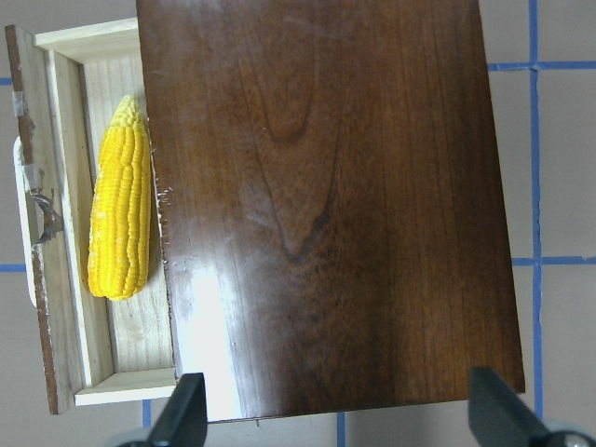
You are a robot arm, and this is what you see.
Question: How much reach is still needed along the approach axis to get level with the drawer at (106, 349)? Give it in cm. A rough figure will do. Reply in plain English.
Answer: Along the gripper's pointing direction, the drawer at (106, 349) lies ahead of the fingertips by 24 cm.

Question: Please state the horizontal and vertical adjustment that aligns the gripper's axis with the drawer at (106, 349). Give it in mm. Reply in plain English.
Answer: The in-plane displacement from the gripper axis to the drawer at (106, 349) amounts to 200 mm left and 90 mm down.

